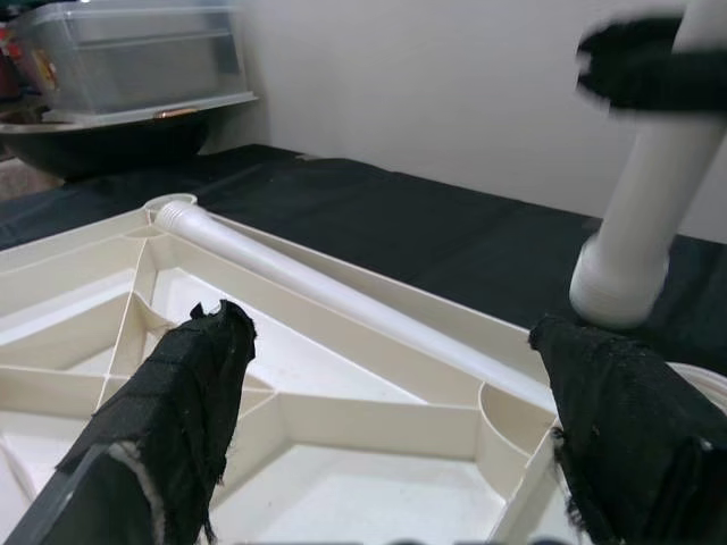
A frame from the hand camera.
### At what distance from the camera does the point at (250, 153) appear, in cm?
84.1

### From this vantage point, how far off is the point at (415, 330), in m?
0.295

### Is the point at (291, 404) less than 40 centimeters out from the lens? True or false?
true

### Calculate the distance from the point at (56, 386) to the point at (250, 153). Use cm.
64.7

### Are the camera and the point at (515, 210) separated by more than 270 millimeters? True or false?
true

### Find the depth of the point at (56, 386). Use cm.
25.8

